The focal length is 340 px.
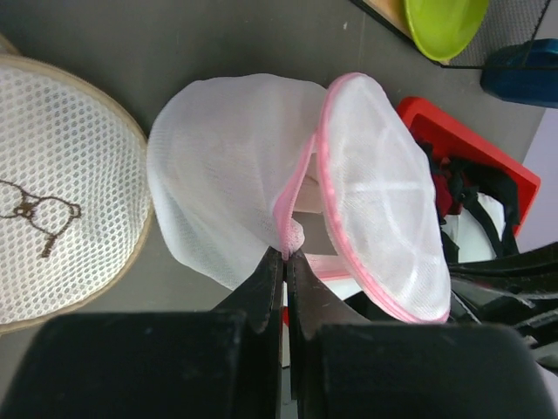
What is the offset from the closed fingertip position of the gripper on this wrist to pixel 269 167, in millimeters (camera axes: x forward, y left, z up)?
(-5, 7, 37)

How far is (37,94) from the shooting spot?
0.185 m

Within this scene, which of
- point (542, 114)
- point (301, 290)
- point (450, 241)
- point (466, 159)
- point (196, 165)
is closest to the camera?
point (301, 290)

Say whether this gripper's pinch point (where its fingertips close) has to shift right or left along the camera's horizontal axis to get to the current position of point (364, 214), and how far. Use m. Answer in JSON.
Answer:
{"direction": "right", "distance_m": 0.037}

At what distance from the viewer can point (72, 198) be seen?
0.698ft

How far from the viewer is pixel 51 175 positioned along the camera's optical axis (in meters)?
0.201

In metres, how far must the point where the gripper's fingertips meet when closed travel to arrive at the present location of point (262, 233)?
0.015

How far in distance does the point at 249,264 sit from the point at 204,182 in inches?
1.76

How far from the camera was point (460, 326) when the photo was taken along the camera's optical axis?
33 millimetres

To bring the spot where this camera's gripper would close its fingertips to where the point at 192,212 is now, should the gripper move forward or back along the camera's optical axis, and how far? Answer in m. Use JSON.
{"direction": "forward", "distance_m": 0.026}

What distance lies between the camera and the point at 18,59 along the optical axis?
17.5cm

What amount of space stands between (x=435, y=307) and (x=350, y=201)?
8.4 cm

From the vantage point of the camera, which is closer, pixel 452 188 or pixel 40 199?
pixel 40 199

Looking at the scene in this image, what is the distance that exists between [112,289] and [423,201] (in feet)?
0.792

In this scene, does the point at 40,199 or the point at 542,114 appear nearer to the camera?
the point at 40,199

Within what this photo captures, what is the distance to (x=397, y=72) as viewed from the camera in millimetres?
383

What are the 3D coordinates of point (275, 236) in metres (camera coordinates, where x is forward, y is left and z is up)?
(0.136, 0.003, -0.011)

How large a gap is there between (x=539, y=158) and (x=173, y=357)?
2.896 ft

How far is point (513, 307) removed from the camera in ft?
0.842

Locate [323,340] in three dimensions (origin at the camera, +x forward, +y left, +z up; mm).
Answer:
(35, -4, -14)

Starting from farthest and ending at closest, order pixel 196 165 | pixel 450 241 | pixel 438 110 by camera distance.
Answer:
pixel 450 241 > pixel 438 110 > pixel 196 165

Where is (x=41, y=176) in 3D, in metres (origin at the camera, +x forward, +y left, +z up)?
(0.198, 0.142, 0.020)

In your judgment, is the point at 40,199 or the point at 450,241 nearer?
the point at 40,199

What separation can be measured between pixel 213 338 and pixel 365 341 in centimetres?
1.5

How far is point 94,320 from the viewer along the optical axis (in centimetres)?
3.4

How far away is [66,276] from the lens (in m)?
0.226

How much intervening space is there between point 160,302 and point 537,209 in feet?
2.522
